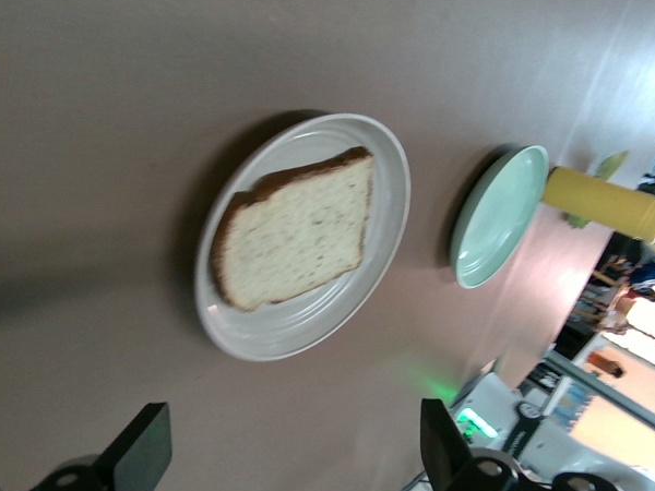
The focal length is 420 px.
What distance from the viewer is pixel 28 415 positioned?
242mm

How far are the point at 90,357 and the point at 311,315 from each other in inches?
6.96

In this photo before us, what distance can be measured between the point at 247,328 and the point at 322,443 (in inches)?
11.52

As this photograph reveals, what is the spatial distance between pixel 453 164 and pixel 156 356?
33.6cm

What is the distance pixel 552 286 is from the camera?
105.4cm

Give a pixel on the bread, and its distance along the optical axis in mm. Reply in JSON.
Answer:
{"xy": [295, 232], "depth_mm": 302}

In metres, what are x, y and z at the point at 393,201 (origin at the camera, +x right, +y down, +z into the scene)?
(0.057, -0.038, 0.364)

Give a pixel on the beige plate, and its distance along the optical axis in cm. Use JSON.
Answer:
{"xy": [393, 192], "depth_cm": 36.0}

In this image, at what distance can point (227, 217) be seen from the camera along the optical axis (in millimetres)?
258

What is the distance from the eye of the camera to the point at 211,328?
27.5cm

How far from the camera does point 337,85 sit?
291mm

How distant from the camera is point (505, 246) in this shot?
0.612 meters

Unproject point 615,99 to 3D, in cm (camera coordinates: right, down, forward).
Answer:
(49.3, -25.0, 72.3)

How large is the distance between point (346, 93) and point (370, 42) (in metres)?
0.038

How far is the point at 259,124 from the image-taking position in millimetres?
263

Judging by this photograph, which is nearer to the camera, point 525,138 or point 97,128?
point 97,128

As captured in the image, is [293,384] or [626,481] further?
[626,481]

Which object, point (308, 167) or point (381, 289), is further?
point (381, 289)

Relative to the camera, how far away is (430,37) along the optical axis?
0.334 metres
